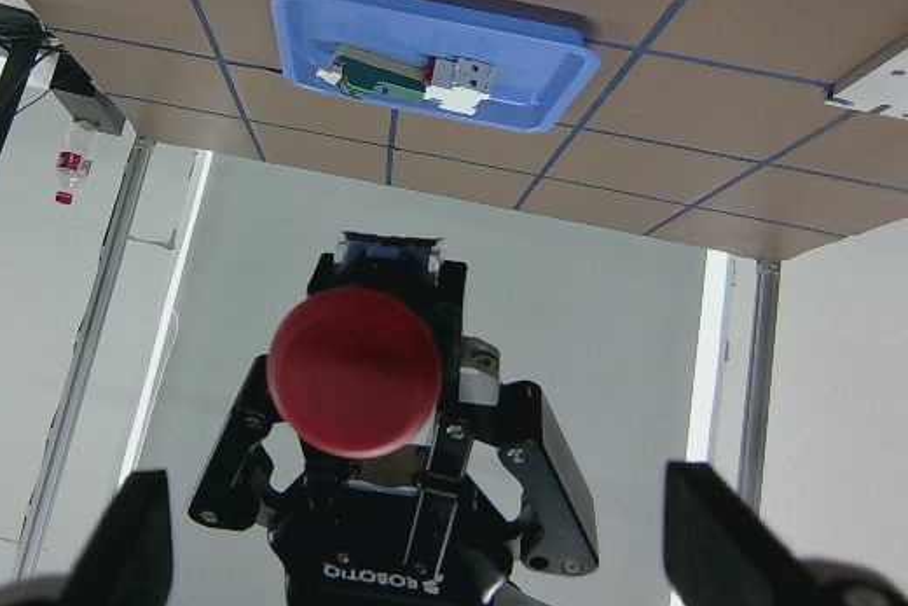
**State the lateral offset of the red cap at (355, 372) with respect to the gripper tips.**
Left 11 millimetres

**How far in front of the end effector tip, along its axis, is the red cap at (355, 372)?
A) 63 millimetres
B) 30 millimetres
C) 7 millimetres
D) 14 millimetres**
B

